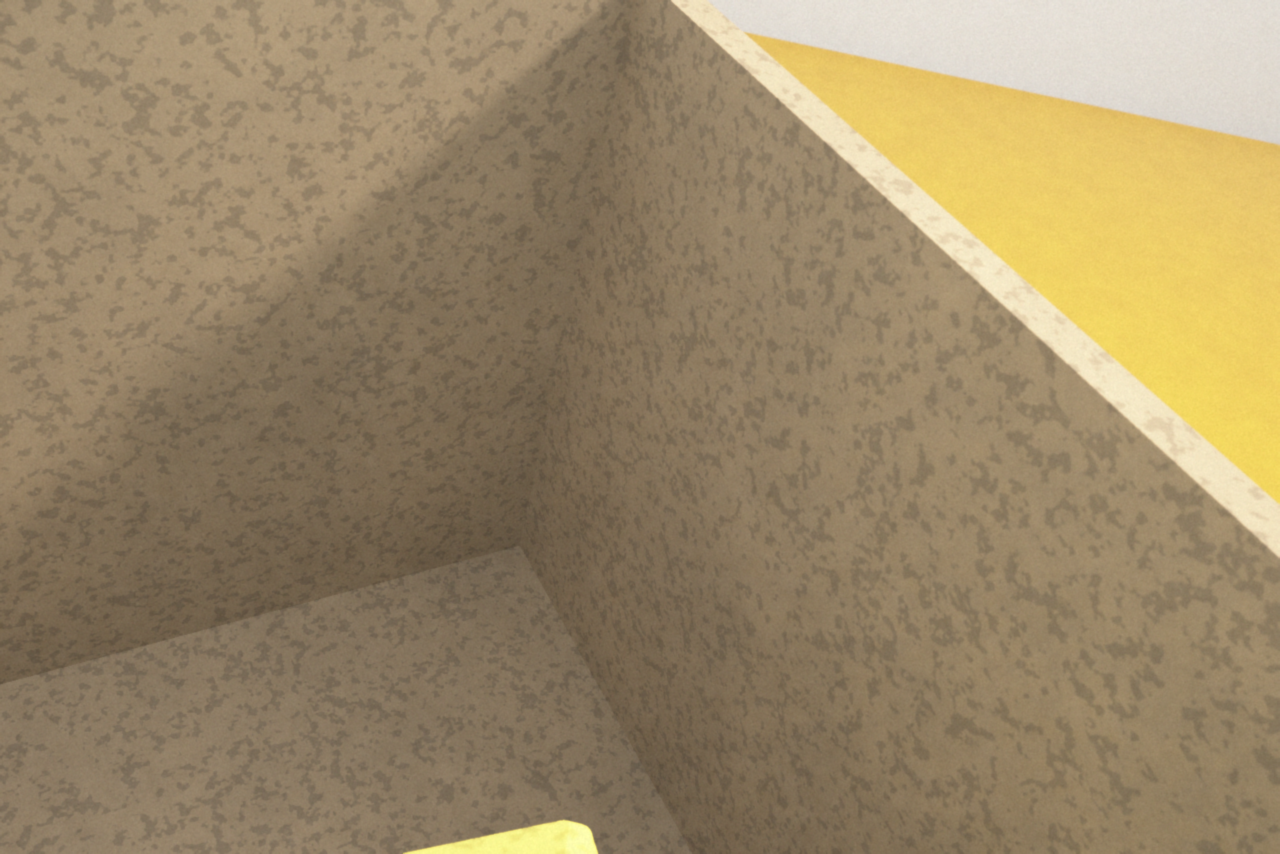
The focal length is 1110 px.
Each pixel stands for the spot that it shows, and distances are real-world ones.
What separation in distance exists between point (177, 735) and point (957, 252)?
20.6 cm

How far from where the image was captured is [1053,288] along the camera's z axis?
2269mm

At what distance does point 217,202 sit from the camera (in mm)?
200

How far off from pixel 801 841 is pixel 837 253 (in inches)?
4.64

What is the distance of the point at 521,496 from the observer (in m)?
0.304

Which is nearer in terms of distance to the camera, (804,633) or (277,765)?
(804,633)

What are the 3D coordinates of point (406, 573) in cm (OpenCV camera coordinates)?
(-6.4, 4.0, 30.3)

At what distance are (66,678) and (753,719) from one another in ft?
0.532

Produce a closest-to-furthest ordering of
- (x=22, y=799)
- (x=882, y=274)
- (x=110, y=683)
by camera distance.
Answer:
(x=882, y=274)
(x=22, y=799)
(x=110, y=683)

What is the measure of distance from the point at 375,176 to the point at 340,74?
0.023 meters

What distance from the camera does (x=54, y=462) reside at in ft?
0.726

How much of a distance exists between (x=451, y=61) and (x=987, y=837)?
0.528 ft

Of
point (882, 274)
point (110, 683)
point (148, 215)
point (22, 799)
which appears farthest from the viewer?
point (110, 683)

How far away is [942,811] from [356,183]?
153 mm

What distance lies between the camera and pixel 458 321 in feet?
0.814

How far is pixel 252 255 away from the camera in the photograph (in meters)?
0.211

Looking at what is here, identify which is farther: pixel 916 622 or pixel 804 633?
pixel 804 633

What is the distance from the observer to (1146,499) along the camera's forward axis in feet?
0.446

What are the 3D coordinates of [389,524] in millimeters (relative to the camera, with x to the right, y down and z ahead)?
(-64, 25, 285)

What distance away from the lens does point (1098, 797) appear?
0.152m

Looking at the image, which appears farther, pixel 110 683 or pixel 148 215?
pixel 110 683

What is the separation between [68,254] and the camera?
193mm

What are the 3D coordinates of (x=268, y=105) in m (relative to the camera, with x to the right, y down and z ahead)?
(-0.064, -0.056, 0.192)
